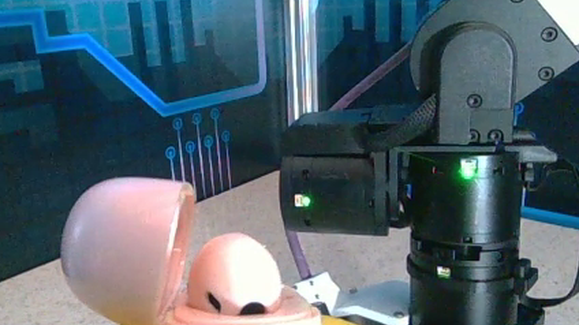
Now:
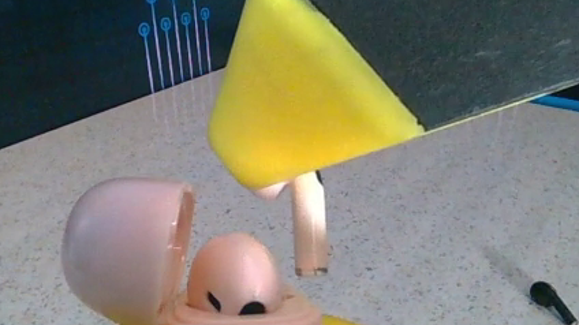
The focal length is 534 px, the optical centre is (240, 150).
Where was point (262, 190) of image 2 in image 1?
moved
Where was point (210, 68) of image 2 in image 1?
[231, 185]
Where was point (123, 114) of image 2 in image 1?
hidden
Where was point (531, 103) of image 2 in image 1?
[535, 220]
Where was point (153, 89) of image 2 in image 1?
hidden
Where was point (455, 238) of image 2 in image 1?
out of view
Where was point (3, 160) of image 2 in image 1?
[40, 278]
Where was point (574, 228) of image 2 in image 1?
out of view
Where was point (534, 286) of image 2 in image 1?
out of view
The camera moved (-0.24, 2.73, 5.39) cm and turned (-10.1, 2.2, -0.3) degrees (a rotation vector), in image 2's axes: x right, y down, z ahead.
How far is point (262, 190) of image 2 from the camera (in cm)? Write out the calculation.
Match in image 1: it moved, so can't triangulate
Estimated depth ≈ 10.4 cm
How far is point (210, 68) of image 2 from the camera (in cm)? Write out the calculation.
Match in image 1: (231, 185)
Lens distortion: small
Corrected for the turn = (231, 185) rotated by (10.1, -2.2, 0.3) degrees = (210, 90)
Disparity in y = 90 − 68 = 22 px
Pixels from centre = 90 − 150 = -60 px
Depth = (focal length × move down − pixels from centre × move ahead) / disparity = (534 × 2.73 − (-60) × 5.39) / 22 = (1457.82 − (-323.4)) / 22 = 1781.22 / 22 = 81.0 cm
